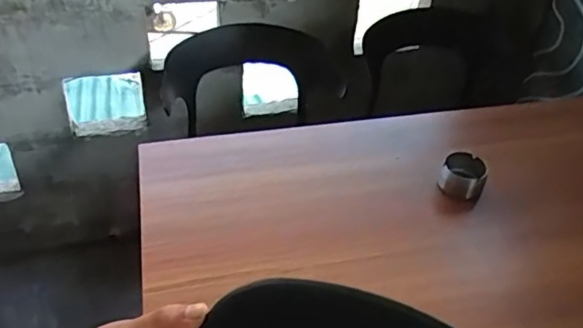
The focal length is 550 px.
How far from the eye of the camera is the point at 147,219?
951 mm

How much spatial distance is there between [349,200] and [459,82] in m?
1.04

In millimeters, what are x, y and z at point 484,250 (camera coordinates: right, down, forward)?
(334, 150, 949)

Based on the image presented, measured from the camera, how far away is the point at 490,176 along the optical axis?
41.93 inches

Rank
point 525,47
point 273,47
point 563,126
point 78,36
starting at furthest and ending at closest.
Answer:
1. point 525,47
2. point 273,47
3. point 78,36
4. point 563,126

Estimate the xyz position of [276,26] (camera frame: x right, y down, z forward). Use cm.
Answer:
(-4.5, -40.5, 161.0)

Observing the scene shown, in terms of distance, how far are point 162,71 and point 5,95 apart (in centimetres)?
42.9

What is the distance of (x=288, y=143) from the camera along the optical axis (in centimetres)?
112.2

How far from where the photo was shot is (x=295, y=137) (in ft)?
3.73

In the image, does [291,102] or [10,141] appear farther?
[291,102]

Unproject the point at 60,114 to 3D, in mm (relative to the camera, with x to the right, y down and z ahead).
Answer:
(-673, -146, 1590)

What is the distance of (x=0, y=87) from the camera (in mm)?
1472

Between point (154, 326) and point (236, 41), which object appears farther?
point (236, 41)

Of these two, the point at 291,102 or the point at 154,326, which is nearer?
the point at 154,326

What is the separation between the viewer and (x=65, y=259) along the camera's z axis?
194.1 centimetres

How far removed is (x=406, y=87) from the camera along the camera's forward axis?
1862 mm

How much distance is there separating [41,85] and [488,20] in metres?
1.39

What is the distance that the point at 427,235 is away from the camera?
96.9 centimetres

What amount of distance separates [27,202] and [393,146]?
1260 millimetres

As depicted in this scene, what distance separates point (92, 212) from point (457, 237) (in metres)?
1.31

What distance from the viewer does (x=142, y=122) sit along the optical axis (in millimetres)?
1694

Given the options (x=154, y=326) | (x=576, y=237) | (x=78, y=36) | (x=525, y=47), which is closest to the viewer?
(x=154, y=326)

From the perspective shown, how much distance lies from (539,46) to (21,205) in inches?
69.76
